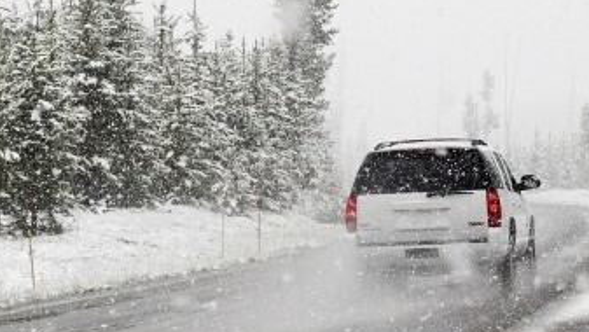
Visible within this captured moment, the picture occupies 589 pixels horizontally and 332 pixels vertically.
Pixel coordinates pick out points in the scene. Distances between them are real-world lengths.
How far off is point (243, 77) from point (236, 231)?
34.7 ft

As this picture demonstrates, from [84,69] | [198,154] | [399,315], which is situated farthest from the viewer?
[198,154]

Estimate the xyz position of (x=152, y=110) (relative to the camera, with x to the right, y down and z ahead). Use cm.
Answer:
(-537, -209, 3360)

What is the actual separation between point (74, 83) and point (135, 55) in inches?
166

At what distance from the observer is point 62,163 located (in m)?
26.6

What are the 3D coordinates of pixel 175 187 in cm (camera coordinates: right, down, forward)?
(-480, 90, 3556)

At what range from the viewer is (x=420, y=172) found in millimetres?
12949

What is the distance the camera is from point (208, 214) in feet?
115

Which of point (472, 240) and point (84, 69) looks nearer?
point (472, 240)

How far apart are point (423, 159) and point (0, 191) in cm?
1678

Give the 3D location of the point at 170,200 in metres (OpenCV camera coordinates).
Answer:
(-4.98, 1.38, 35.30)

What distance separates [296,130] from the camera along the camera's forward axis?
140 ft

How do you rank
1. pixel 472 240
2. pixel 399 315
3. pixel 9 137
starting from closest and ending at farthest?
pixel 399 315, pixel 472 240, pixel 9 137

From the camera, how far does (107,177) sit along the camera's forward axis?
3214 centimetres

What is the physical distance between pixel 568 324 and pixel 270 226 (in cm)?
2650

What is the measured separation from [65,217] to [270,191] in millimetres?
13050

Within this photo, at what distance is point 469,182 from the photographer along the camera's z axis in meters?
12.7

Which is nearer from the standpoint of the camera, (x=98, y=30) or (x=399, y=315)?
(x=399, y=315)

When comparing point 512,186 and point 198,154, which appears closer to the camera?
point 512,186

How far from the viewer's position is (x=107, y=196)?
33499 mm

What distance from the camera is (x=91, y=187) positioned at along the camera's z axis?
33.0 m

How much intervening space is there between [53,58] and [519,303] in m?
19.7

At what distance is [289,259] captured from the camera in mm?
18815
